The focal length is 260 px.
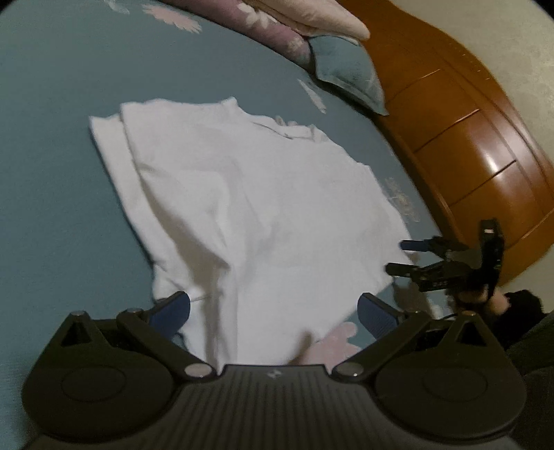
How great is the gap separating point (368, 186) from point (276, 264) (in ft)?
1.090

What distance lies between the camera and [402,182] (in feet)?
2.478

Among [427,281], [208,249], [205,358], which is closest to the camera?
[205,358]

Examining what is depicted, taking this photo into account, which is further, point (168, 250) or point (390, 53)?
point (390, 53)

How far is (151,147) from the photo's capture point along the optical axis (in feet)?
0.590

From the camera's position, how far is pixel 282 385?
56mm

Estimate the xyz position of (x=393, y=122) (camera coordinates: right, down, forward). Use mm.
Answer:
(507, -469, 928)

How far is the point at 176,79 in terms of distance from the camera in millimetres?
259

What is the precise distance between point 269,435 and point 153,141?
20.8 centimetres

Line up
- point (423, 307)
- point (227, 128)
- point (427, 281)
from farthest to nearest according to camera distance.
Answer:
1. point (423, 307)
2. point (427, 281)
3. point (227, 128)

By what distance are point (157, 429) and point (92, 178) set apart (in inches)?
6.43

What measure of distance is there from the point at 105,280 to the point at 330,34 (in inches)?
38.81

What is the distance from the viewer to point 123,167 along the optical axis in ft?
0.512

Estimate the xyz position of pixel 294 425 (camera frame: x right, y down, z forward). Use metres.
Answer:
(0.004, 0.040, 0.043)

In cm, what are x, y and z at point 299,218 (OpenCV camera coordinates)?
(2.8, -1.5, 26.7)

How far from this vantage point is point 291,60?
2.323ft

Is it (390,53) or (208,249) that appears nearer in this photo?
(208,249)

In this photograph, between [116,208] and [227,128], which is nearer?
[116,208]

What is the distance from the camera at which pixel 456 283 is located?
0.300 metres

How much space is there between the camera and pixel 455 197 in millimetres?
800

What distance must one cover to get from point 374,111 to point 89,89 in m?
1.036

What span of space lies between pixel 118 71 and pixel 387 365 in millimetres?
323

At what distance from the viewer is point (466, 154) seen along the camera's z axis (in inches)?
29.89
